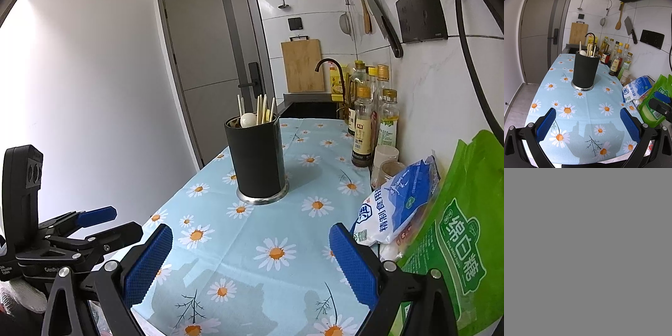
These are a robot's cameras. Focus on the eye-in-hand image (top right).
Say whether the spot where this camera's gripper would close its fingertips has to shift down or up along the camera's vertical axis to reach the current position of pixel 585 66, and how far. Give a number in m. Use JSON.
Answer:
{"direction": "up", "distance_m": 0.109}

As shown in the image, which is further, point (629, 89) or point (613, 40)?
point (613, 40)

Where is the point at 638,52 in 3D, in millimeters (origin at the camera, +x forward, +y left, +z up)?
(409, -320, 206)

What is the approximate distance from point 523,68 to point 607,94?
5.743 ft

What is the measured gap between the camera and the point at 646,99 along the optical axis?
0.30 metres

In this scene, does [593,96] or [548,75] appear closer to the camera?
[593,96]

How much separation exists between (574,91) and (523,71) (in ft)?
5.45

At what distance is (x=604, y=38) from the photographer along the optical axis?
0.99 meters

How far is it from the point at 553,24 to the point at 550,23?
0.224 feet

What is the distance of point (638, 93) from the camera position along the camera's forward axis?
33.5 cm

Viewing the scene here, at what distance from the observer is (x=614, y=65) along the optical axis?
0.52 m

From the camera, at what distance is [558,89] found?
347 millimetres

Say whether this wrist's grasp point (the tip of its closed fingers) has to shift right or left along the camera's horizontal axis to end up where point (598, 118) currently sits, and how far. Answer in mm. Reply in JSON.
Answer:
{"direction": "right", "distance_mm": 38}

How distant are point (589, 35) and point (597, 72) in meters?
0.88

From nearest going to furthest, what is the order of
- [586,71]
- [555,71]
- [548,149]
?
[548,149] < [586,71] < [555,71]

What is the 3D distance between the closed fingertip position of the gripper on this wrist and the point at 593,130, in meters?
0.15

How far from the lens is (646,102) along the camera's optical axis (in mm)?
290

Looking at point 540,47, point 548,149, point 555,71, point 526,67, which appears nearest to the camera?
point 548,149

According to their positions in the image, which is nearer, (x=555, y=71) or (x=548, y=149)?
(x=548, y=149)

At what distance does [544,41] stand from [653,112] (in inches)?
61.62

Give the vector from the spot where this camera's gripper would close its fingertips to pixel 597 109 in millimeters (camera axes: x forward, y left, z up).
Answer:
(167, -36, -62)

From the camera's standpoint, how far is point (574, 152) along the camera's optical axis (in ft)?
0.51

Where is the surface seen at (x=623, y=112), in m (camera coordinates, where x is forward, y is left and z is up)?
(0.097, -0.050, -0.040)

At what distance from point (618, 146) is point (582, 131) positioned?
5.07 inches

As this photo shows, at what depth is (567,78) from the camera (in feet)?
1.42

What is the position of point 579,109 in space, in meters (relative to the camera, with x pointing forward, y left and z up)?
(0.285, 0.033, -0.094)

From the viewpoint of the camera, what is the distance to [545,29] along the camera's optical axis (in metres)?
0.95
